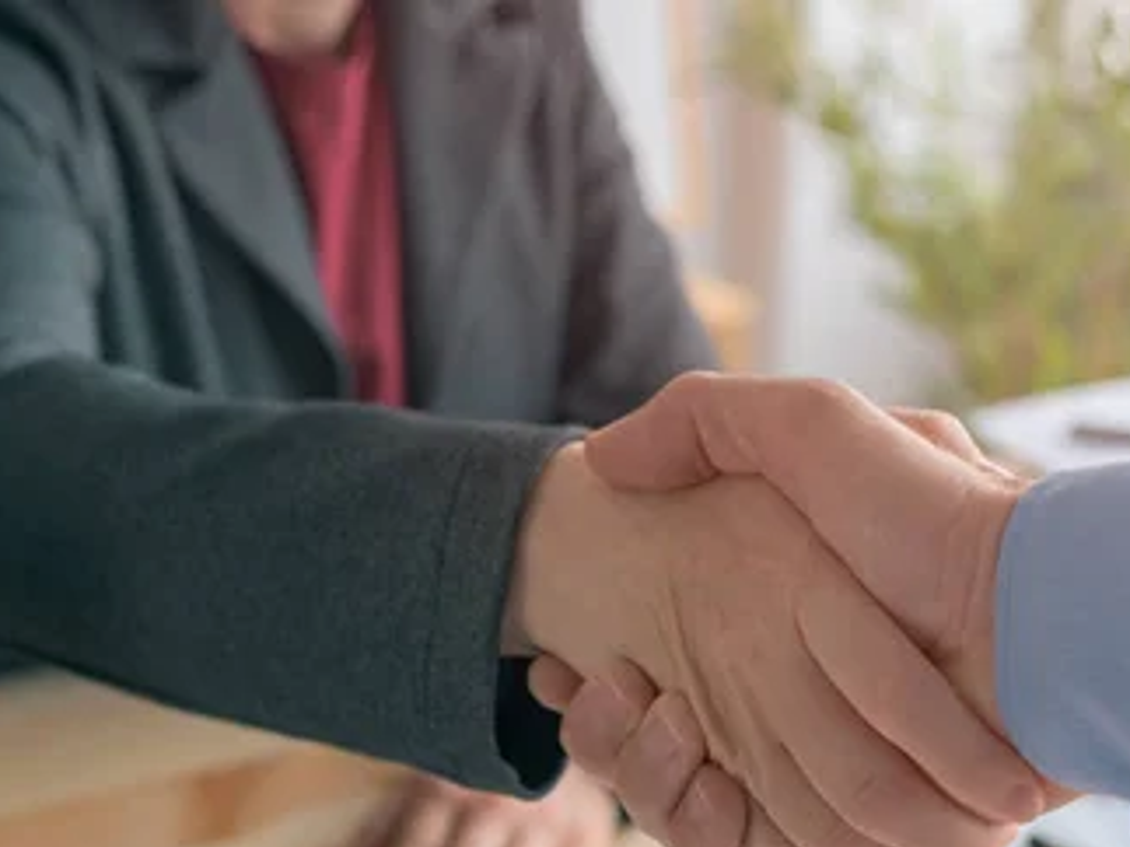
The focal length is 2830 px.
> Estimate depth: the shirt cuff located at (1114, 628). (in millimeters) Return JSON.
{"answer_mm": 771}
